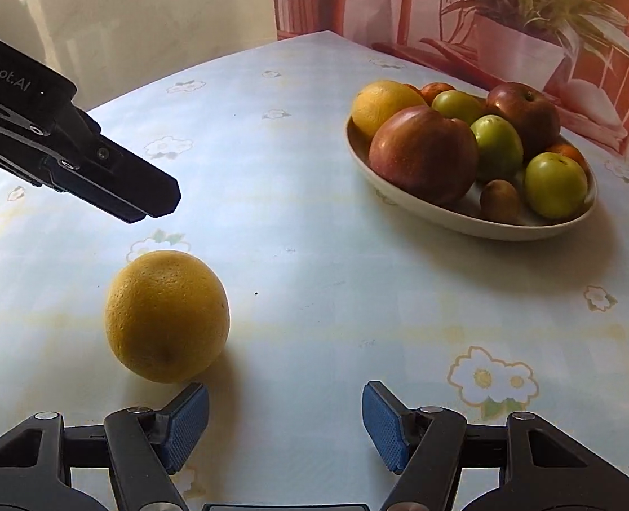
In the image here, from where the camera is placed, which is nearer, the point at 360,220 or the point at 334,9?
the point at 360,220

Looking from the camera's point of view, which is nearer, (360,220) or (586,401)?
(586,401)

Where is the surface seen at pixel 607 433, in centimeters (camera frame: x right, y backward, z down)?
(14.2, -15.1, 8.0)

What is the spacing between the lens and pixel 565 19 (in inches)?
15.53

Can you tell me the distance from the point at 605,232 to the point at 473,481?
0.23 metres

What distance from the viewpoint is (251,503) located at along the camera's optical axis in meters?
0.14

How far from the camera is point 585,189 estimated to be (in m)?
0.23

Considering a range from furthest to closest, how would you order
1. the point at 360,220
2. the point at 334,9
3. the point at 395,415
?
the point at 334,9
the point at 360,220
the point at 395,415

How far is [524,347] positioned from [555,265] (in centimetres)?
7.3

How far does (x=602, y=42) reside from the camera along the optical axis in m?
0.37

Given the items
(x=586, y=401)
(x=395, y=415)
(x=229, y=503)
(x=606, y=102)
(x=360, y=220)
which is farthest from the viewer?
(x=606, y=102)

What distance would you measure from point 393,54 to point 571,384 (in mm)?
620

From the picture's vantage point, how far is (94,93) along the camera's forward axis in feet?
3.16

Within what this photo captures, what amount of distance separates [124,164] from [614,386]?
250mm

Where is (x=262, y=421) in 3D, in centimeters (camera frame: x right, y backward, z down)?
(-2.1, -16.6, 6.9)

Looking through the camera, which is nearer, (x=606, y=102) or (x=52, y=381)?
(x=52, y=381)

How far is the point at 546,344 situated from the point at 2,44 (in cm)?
26.3

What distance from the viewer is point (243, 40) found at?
970 mm

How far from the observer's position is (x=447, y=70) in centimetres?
58.8

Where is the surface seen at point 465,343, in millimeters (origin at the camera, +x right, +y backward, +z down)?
(74, -194, 42)

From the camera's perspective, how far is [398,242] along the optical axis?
246mm

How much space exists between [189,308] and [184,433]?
2.50 inches

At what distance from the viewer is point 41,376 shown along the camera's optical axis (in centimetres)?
17.8
